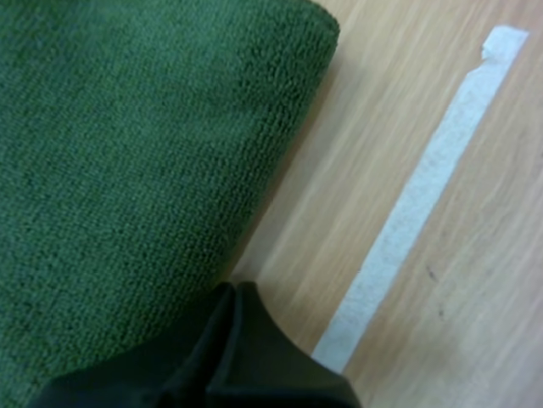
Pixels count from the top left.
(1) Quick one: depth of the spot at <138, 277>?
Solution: Around 10.4cm.
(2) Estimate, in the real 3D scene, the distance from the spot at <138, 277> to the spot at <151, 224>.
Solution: My estimate is 1.7cm.
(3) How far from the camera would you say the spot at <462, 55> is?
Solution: Somewhere near 12.2cm.
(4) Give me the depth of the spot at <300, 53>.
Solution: It's 10.5cm away.
